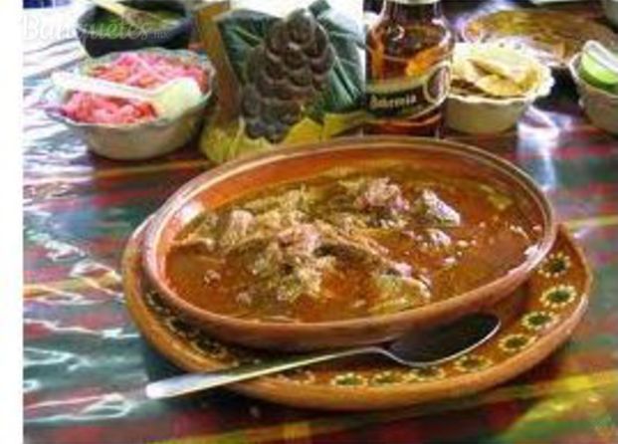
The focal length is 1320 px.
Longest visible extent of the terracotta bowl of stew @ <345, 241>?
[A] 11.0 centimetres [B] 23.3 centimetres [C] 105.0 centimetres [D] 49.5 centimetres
[B] 23.3 centimetres
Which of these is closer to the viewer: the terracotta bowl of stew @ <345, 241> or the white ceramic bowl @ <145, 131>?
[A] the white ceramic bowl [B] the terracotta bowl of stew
[B] the terracotta bowl of stew
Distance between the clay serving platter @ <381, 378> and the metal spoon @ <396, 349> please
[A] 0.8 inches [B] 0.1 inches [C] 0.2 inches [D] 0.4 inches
[A] 0.8 inches
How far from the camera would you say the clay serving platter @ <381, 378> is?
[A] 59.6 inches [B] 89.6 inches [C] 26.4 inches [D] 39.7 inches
[C] 26.4 inches
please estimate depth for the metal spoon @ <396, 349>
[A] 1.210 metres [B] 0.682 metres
[B] 0.682 metres
